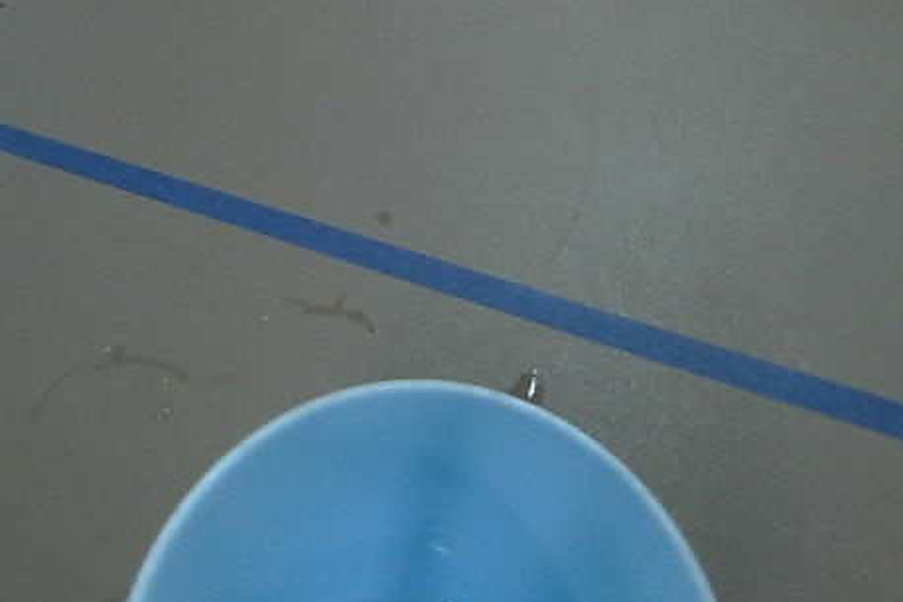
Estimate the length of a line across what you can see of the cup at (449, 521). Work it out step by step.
Real span ≈ 6.9 cm
Edges: (170, 521), (669, 521)
Span in the image = 669 - 170 = 499 px
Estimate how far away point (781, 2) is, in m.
0.33
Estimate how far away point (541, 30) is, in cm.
31.9
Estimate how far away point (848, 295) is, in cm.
24.3
